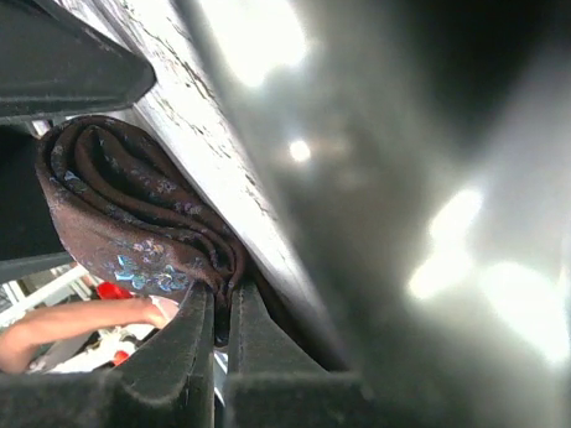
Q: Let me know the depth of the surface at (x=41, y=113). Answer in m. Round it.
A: The surface at (x=41, y=113) sits about 0.11 m away.
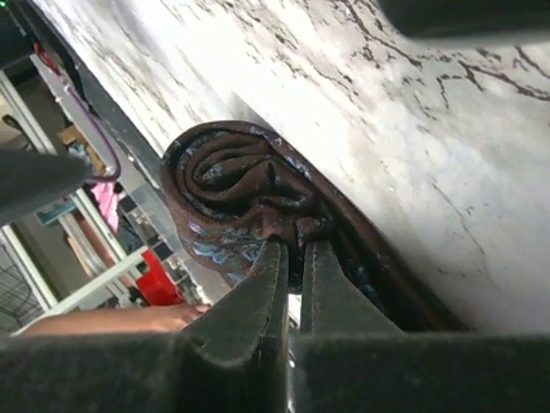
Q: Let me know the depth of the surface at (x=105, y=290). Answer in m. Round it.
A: The surface at (x=105, y=290) sits about 2.28 m away.
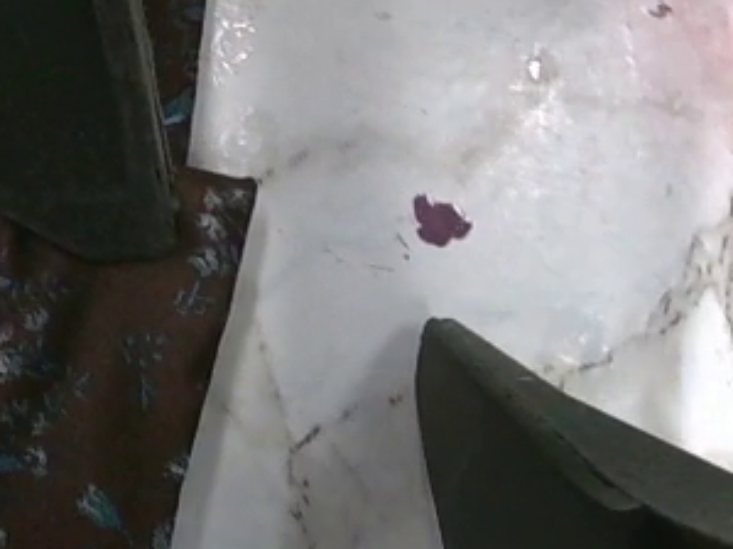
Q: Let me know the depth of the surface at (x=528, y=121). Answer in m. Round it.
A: The surface at (x=528, y=121) sits about 0.16 m away.
